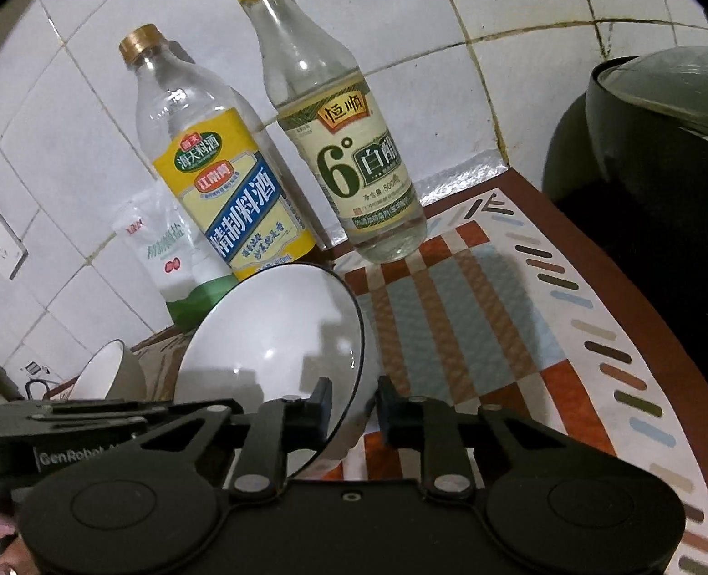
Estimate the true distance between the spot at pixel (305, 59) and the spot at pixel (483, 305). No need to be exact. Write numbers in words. nineteen centimetres
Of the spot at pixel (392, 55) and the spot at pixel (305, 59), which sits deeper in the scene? the spot at pixel (392, 55)
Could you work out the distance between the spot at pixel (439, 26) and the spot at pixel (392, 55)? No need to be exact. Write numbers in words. five centimetres
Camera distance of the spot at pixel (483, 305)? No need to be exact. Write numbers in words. twenty centimetres
